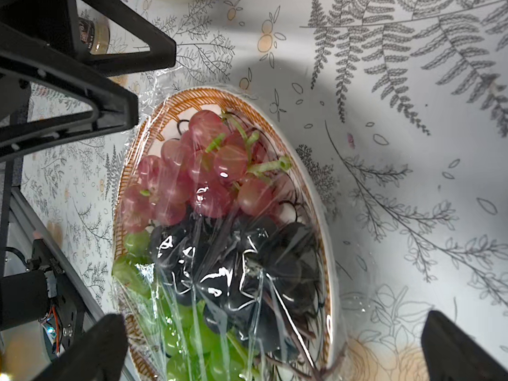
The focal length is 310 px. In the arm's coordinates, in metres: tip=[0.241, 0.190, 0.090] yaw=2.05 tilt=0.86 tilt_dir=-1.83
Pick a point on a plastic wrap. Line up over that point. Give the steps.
Plastic wrap: at (227, 280)
Going straight down, the gripper lands at: (334, 294)
Gap right in the picture ≈ -0.055 m
Gap up in the picture ≈ -0.005 m, ignoring height (the point only appears above the landing spot because of the viewpoint)
Picture right, in the arm's axes = (cos(yaw), sin(yaw)) = (cos(2.05), sin(2.05)) = (-0.461, 0.887)
Picture up, in the arm's axes = (-sin(yaw), cos(yaw)) = (-0.887, -0.461)
Move = gap right × picture right + gap up × picture up = -0.055 × (-0.461, 0.887) + (-0.005) × (-0.887, -0.461) = (0.030, -0.046) m
Goal = tip + move = (0.241, 0.190) + (0.030, -0.046) = (0.271, 0.144) m
Length of the move = √(0.030² + (-0.046)²) = 0.055 m
Lined up before moving (within 0.02 m)? 0.055 ≥ 0.02, so no
